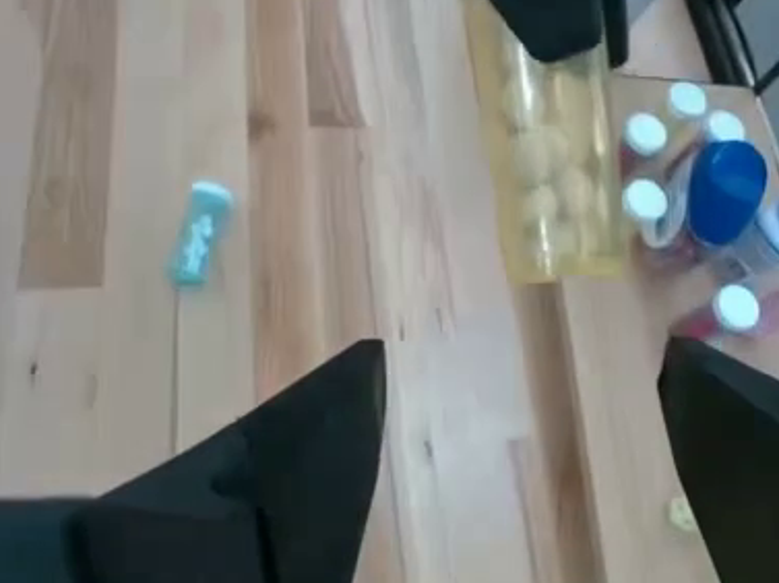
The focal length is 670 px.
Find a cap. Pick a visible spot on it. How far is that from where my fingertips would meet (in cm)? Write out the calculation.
Where the fingertips would meet: pixel (531, 366), depth ≈ 10.9 cm
Cap: pixel (730, 174), depth ≈ 38.8 cm
Ahead = object depth − fingertip depth = 38.8 − 10.9 = 27.9 cm
Right of the fingertips ≈ 14.3 cm
Down from the fingertips ≈ -6.4 cm
Straight-line distance = √(ahead² + right² + down²) = √(27.9² + 14.3² + (-6.4)²) = 32.0 cm
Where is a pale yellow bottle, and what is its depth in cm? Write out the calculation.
Position in the image: (546, 129)
Edges: (483, 134), (606, 118)
Span in pixels = √((606 − 483)² + (134 − 118)²) = 124 px
Actual span ≈ 2.1 cm
Distance from the camera = focal length × actual span / span in pixels = 670 × 2.1 / 124 = 11.3 cm
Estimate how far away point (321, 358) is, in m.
0.423
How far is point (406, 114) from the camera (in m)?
0.512
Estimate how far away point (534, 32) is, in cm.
10.9
